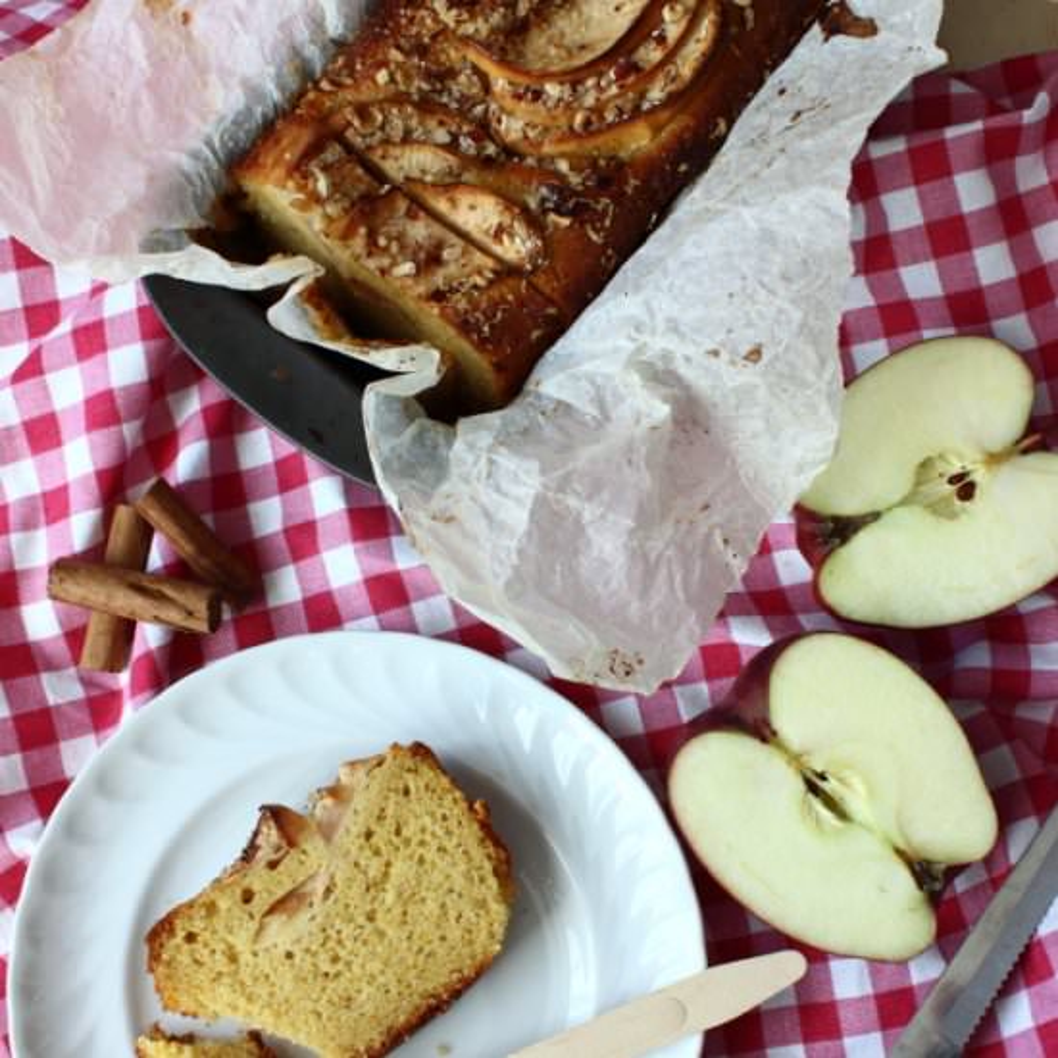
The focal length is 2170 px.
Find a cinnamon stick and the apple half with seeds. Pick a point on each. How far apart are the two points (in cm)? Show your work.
Cinnamon stick: pixel (135, 595), depth ≈ 53.9 cm
Apple half with seeds: pixel (833, 795), depth ≈ 53.3 cm
Gap in the image plane ≈ 17.9 cm
Depth gap = 53.9 − 53.3 = 0.6 cm
Total distance = √(gap in the image plane² + depth gap²) = √(17.9² + 0.6²) = 17.9 cm
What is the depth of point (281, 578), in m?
0.557
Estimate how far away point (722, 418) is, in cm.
48.7
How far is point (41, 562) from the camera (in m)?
0.560
